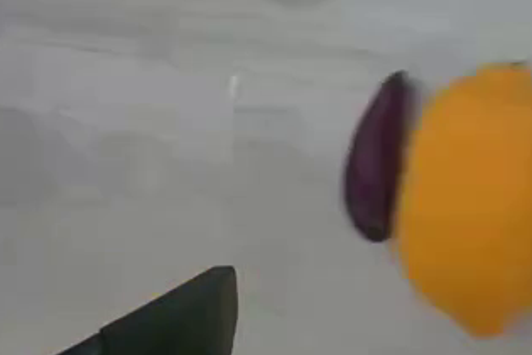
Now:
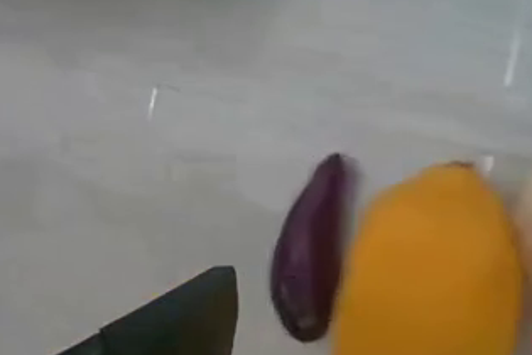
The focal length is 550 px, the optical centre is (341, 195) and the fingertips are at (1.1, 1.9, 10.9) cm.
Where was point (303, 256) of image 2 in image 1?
[372, 165]
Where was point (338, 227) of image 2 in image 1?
[403, 136]
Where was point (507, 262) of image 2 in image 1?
out of view
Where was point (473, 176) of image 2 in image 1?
[521, 73]
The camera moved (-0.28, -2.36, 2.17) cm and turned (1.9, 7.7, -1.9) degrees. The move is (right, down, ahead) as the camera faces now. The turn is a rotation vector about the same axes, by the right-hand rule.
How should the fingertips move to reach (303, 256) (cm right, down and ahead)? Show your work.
In image 1: (372, 165)
Lens distortion: small
Without the rotation = (372, 165) rotated by (-1.9, -7.7, 1.9) degrees = (299, 183)
Disparity in y = 183 - 256 = -73 px
Pixels from centre = 183 - 195 = -12 px
Depth = (focal length · move down - pixels from centre · move ahead) / disparity = (550 · (-2.36) - (-12) · 2.17) / (-73) = (-1298 - (-26.04)) / (-73) = -1271.96 / (-73) = 17.4 cm
Right of the camera = (x - centre x) · depth / focal length = (303 - 341) · 17.4 / 550 = -1.2 cm
Down from the camera = (y - centre y) · depth / focal length = (256 - 195) · 17.4 / 550 = 1.9 cm
From the fingertips = (right, down, depth) - fingertips = (-1.2, 1.9, 17.4) - (1.1, 1.9, 10.9) = (-2.3, 0.0, 6.5) cm
Would closing now pinch that exact spot? no
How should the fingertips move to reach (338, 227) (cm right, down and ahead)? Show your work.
In image 1: (403, 136)
Lens distortion: small
Without the rotation = (403, 136) rotated by (-1.9, -7.7, 1.9) degrees = (330, 156)
Disparity in y = 156 - 227 = -71 px
Pixels from centre = 156 - 195 = -39 px
Depth = (focal length · move down - pixels from centre · move ahead) / disparity = (550 · (-2.36) - (-39) · 2.17) / (-71) = (-1298 - (-84.63)) / (-71) = -1213.37 / (-71) = 17.1 cm
Right of the camera = (x - centre x) · depth / focal length = (338 - 341) · 17.1 / 550 = -0.1 cm
Down from the camera = (y - centre y) · depth / focal length = (227 - 195) · 17.1 / 550 = 1.0 cm
From the fingertips = (right, down, depth) - fingertips = (-0.1, 1.0, 17.1) - (1.1, 1.9, 10.9) = (-1.2, -0.9, 6.2) cm
Would closing now pinch that exact spot? no
